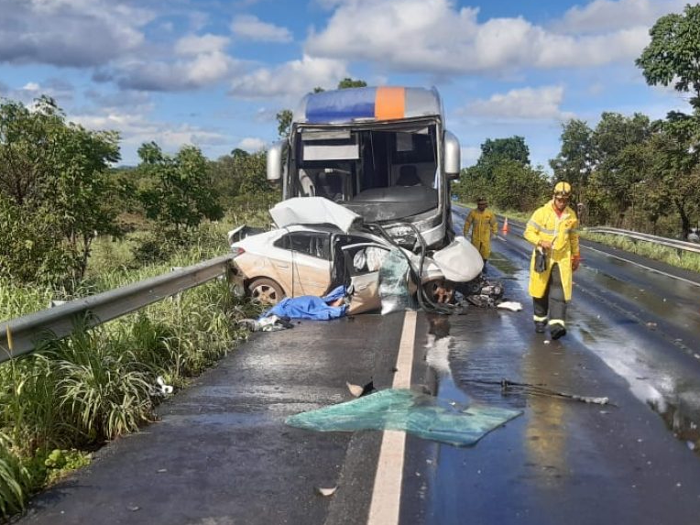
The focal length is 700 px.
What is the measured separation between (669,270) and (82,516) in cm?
1706

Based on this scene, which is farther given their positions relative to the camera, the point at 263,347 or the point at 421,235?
the point at 421,235

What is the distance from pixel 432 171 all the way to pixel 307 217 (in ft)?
12.1

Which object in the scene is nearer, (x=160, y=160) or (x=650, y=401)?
(x=650, y=401)

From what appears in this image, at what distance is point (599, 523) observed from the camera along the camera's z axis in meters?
3.48

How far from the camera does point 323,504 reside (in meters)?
3.72

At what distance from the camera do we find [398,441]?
466 cm

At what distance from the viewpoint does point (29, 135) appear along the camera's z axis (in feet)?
42.4

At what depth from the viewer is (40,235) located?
11.0 metres

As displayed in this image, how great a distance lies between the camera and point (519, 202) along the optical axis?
58857mm

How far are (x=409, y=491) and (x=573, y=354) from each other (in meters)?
4.24

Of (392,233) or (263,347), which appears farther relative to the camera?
(392,233)

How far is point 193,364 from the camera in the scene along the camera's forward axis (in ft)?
22.3

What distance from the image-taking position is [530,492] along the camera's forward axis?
3873mm

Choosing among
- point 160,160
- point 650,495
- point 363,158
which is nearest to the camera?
point 650,495

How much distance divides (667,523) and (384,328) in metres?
5.62

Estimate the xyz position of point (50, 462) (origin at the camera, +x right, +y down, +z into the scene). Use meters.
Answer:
(-1.78, 1.19, 4.24)

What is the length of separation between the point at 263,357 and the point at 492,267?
10729 mm

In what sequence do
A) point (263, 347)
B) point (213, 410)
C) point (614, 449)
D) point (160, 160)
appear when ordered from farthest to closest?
point (160, 160) → point (263, 347) → point (213, 410) → point (614, 449)

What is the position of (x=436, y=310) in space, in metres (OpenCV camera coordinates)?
(1.27, 0.70, 10.27)

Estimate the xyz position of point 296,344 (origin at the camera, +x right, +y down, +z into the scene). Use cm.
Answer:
(-61, 93, 798)

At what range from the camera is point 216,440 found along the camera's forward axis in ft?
15.6

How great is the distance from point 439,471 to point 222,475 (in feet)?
4.19
